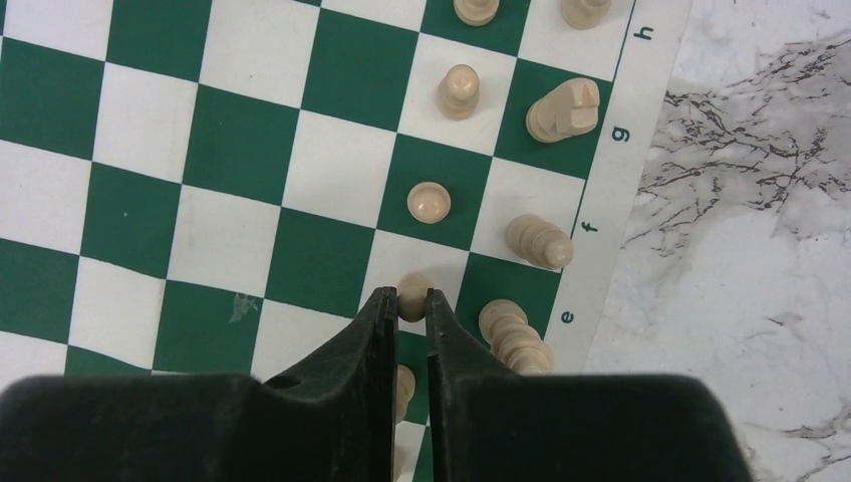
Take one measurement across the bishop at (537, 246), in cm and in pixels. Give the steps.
Real size ≈ 1.4 cm
Opposite edges: (530, 262), (549, 222)
Size in pixels = √((549 - 530)² + (262 - 222)²) = 44 px
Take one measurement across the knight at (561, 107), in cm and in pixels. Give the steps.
Real size ≈ 1.6 cm
Opposite edges: (556, 87), (570, 136)
Size in pixels = √((570 - 556)² + (136 - 87)²) = 51 px
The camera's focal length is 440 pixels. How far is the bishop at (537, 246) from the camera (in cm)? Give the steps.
Distance from the camera = focal length × real size / size in pixels = 440 × 1.4 / 44 = 14.0 cm
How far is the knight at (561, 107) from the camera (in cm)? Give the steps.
Distance from the camera = focal length × real size / size in pixels = 440 × 1.6 / 51 = 13.8 cm
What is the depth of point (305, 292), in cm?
17.0
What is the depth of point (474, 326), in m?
0.172
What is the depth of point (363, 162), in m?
0.164
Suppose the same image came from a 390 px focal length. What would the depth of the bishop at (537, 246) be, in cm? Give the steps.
Distance from the camera = focal length × real size / size in pixels = 390 × 1.4 / 44 = 12.4 cm
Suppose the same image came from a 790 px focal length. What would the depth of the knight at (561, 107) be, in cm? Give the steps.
Distance from the camera = focal length × real size / size in pixels = 790 × 1.6 / 51 = 24.8 cm
